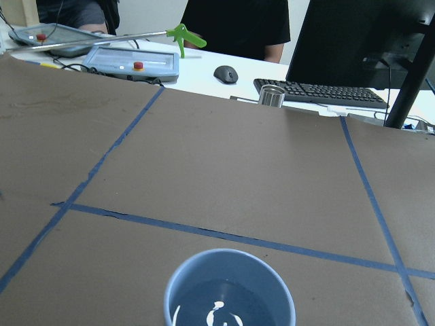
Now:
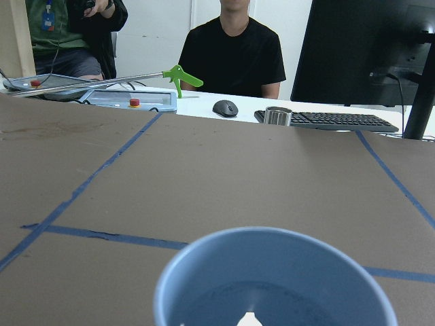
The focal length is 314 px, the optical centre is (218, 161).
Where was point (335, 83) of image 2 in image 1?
[328, 67]
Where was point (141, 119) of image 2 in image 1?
[144, 95]
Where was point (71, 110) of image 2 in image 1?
[80, 81]
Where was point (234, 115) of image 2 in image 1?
[234, 82]
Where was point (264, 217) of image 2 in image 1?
[243, 204]
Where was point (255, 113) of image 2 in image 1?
[255, 80]
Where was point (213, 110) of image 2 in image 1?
[214, 75]
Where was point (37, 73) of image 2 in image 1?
[40, 20]
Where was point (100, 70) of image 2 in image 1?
[104, 18]
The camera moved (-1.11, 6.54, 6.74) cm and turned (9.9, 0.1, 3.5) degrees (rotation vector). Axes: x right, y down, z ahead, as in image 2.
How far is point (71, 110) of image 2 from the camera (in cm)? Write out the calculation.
Same point in image 1: (80, 81)
Lens distortion: small
Corrected for the turn = (80, 81) rotated by (-9.9, -0.1, -3.5) degrees = (80, 145)
Parallax in y = 145 - 110 = 35 px
Pixels from centre = 145 - 161 = -16 px
Depth = (focal length · move down - pixels from centre · move ahead) / parallax = (314 · 6.54 - (-16) · 6.74) / 35 = (2053.56 - (-107.84)) / 35 = 2161.4 / 35 = 61.8 cm
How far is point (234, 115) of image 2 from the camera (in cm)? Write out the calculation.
Same point in image 1: (234, 82)
Lens distortion: small
Corrected for the turn = (234, 82) rotated by (-9.9, -0.1, -3.5) degrees = (230, 137)
Parallax in y = 137 - 115 = 22 px
Pixels from centre = 137 - 161 = -24 px
Depth = (focal length · move down - pixels from centre · move ahead) / parallax = (314 · 6.54 - (-24) · 6.74) / 22 = (2053.56 - (-161.76)) / 22 = 2215.32 / 22 = 100.7 cm
